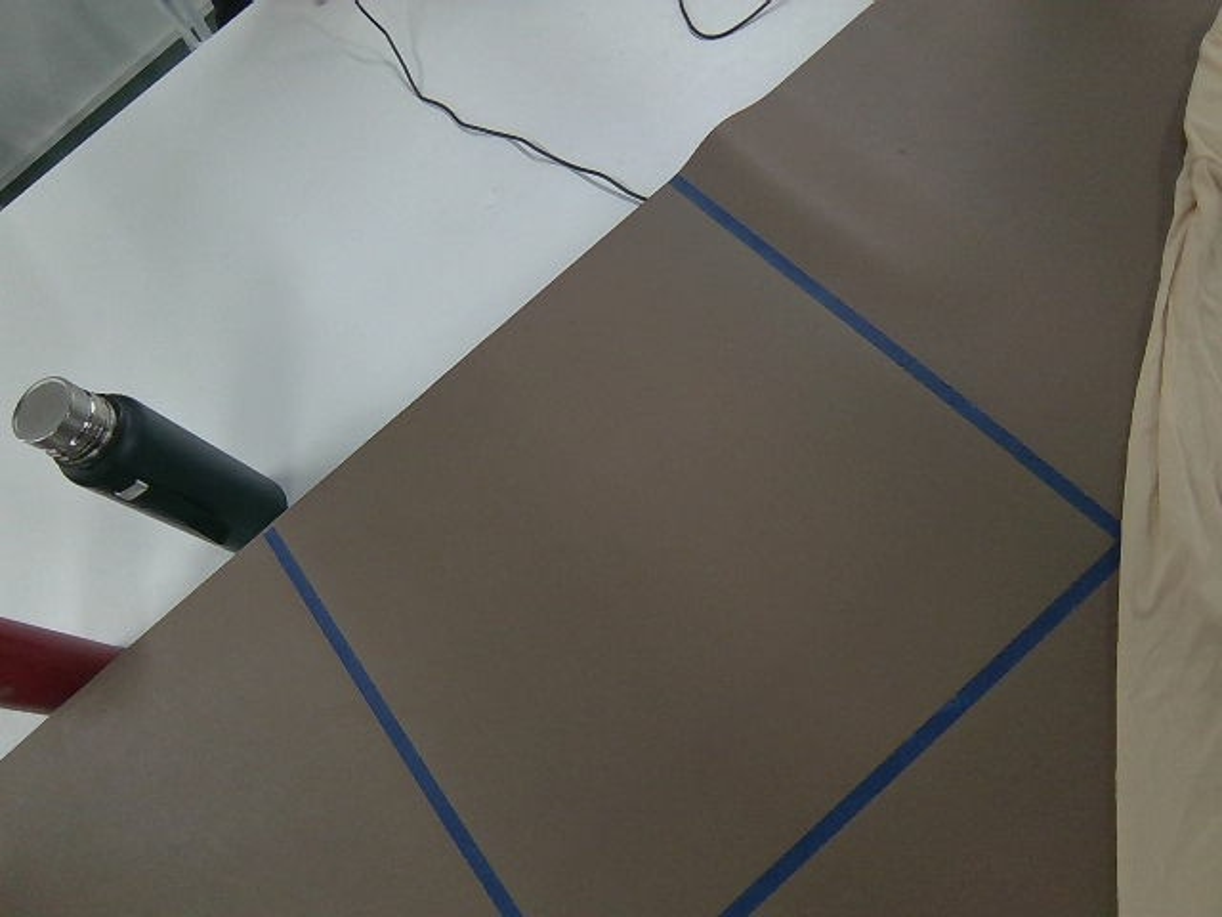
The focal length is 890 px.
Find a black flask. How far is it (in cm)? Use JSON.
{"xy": [111, 444], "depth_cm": 61.1}
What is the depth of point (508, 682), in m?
0.563
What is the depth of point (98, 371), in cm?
90.8
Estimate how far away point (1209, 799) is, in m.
0.441
